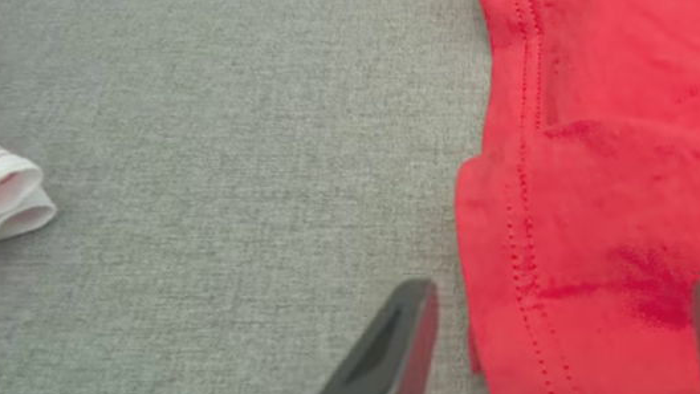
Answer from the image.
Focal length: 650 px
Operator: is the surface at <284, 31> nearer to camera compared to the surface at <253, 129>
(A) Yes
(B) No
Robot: (B) No
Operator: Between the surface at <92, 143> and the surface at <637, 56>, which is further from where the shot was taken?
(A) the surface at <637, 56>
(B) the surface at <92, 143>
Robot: (B) the surface at <92, 143>
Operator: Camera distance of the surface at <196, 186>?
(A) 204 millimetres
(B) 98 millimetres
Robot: (A) 204 millimetres
